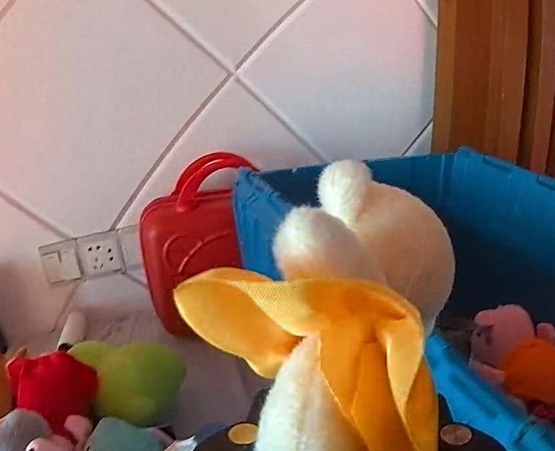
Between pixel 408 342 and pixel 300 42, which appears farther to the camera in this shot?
pixel 300 42

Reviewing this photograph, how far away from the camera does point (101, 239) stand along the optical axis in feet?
2.340

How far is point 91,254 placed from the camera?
0.713 meters

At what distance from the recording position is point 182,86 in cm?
68.8

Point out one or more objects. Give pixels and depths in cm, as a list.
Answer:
- plush toy (347, 308): 8.2 cm
- pig doll (519, 341): 47.3 cm
- crate (512, 229): 54.8 cm
- little case (187, 249): 62.3 cm
- bright yellow satin ribbon (347, 355): 7.8 cm
- wall panel (115, 36): 61.3 cm

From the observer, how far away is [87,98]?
0.632 metres

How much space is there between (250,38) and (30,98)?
412mm

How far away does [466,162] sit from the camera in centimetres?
63.4

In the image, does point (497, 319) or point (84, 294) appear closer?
point (497, 319)

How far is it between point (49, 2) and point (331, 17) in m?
0.536

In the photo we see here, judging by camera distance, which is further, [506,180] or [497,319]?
[506,180]

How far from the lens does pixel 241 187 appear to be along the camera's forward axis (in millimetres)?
525

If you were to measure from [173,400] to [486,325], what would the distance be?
17.52 inches

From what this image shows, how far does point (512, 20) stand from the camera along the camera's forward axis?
0.709 metres

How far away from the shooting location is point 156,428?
0.415m

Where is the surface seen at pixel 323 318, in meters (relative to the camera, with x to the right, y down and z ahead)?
(0.009, 0.019, 0.084)

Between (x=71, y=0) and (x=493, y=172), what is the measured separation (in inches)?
30.15

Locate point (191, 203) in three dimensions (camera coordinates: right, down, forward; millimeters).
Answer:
(-136, -34, 631)
